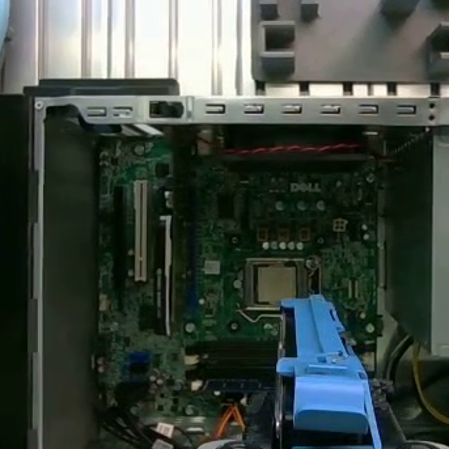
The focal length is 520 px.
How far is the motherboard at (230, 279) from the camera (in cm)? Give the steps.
Actual size ≈ 24.2 cm
Opposite edges: (100, 279), (378, 280)
Apparent size = √((378 - 100)² + (280 - 279)²) = 278 px
Distance = focal length × actual size / apparent size = 520 × 24.2 / 278 = 45.3 cm
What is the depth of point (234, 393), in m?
0.440
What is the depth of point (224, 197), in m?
0.450
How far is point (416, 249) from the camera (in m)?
0.348
